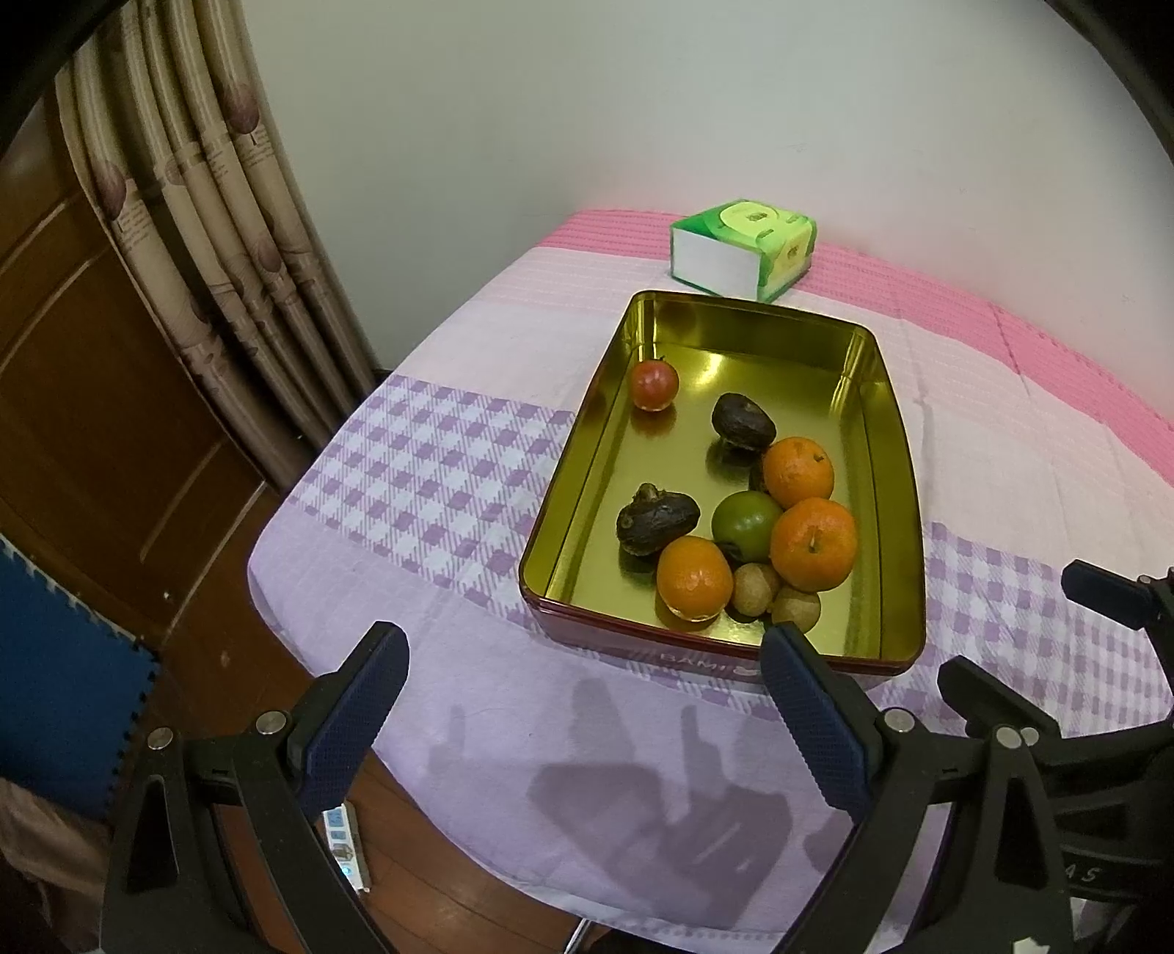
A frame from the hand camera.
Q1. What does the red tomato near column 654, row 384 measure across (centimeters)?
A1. Best guess: 3.1cm.

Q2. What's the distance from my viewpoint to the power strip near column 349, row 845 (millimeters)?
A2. Close to 522mm.

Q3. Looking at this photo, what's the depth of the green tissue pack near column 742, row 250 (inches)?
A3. Approximately 12.5in.

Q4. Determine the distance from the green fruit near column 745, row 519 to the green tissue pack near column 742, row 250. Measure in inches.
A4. About 9.9in, straight-line.

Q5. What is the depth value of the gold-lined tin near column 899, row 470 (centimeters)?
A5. Depth: 19.7cm.

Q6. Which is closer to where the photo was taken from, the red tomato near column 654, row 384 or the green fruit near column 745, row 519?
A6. It's the green fruit.

